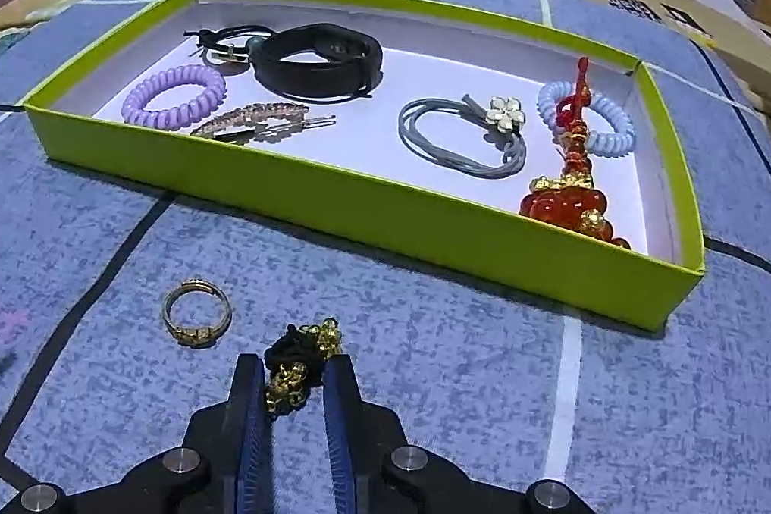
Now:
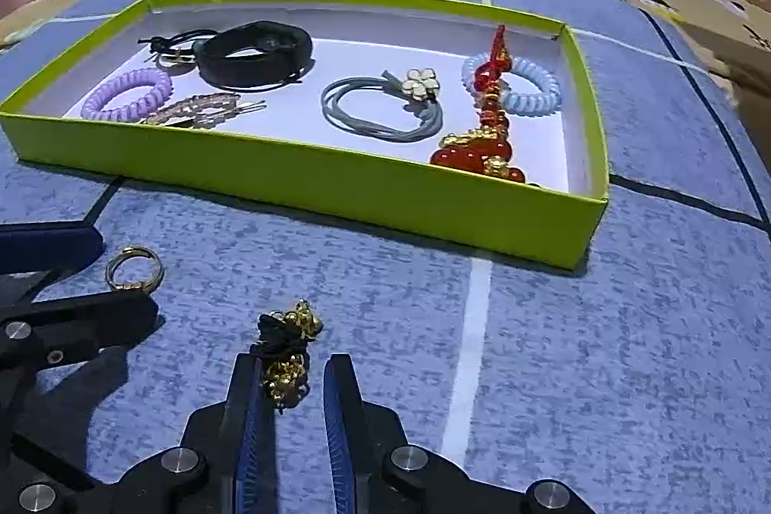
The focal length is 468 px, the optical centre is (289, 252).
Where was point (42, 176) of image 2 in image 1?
[77, 182]
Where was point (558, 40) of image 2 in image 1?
[632, 76]
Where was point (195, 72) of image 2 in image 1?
[250, 73]
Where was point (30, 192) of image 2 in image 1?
[63, 201]
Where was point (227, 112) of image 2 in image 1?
[292, 125]
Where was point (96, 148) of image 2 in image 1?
[142, 157]
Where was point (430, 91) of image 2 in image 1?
[515, 124]
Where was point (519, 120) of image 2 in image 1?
[598, 161]
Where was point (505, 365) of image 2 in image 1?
[594, 434]
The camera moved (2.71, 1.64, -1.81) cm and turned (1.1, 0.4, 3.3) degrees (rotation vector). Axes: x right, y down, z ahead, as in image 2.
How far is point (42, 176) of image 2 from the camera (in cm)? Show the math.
Match in image 1: (77, 182)
Lens distortion: too large to triangulate
Depth by eye ≈ 21.4 cm
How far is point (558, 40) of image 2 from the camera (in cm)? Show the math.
Match in image 1: (632, 76)
Lens distortion: too large to triangulate
Depth by eye ≈ 20.7 cm
